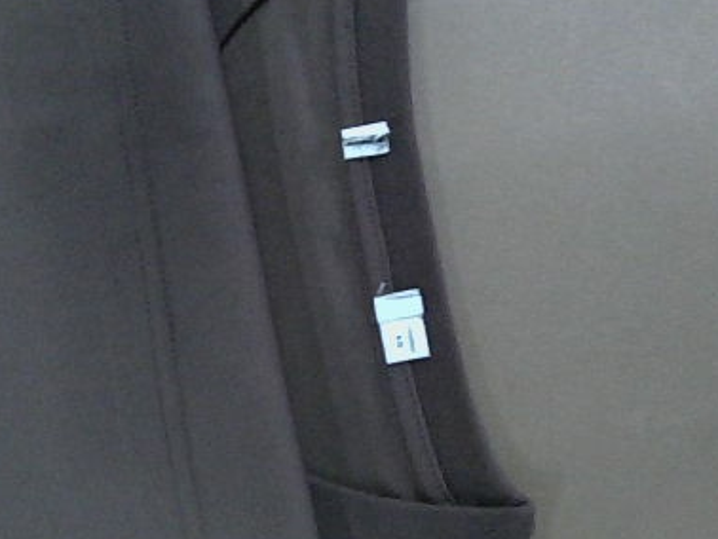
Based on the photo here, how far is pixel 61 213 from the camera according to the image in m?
0.277

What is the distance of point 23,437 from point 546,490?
0.519 feet

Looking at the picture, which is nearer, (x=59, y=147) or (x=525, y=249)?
(x=525, y=249)

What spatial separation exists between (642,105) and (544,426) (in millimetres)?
91

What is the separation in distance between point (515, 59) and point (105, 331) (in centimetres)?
14.5

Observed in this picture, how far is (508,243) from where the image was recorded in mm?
241

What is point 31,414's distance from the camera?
10.79 inches

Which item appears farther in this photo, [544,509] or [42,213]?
[42,213]

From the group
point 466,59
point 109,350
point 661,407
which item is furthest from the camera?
point 109,350

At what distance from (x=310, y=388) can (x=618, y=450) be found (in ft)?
0.285

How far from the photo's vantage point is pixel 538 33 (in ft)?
0.803

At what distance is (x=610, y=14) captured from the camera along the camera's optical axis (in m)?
0.240

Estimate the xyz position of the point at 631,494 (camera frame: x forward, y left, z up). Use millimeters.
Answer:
(227, -72, -59)

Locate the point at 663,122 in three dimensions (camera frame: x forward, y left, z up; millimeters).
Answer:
(234, -83, 40)

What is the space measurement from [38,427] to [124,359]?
3.5 centimetres

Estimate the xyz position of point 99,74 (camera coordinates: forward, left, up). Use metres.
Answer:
(0.277, 0.080, 0.060)

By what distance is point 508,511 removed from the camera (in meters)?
0.231

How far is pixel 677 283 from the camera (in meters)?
0.229

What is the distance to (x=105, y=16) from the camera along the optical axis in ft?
0.913

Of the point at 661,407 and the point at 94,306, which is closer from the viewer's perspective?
the point at 661,407

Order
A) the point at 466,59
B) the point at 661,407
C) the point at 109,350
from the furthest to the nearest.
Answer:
the point at 109,350 → the point at 466,59 → the point at 661,407

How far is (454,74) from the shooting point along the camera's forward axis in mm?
249

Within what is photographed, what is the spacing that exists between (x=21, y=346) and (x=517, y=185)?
0.159 m
